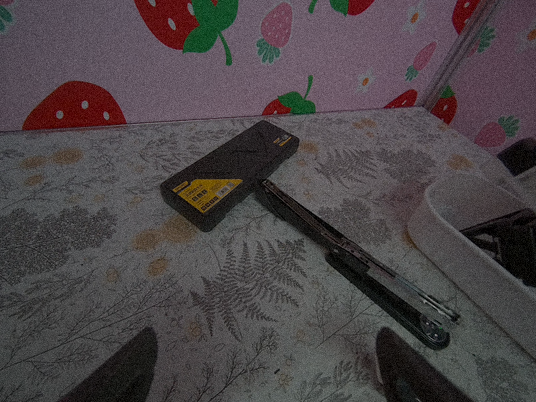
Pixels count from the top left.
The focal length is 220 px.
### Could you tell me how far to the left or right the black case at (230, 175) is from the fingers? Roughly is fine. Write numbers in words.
Five centimetres to the left.

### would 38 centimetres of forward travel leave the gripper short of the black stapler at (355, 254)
No.

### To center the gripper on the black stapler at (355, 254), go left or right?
Right.

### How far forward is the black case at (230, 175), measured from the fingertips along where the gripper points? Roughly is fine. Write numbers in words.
Twenty-six centimetres.

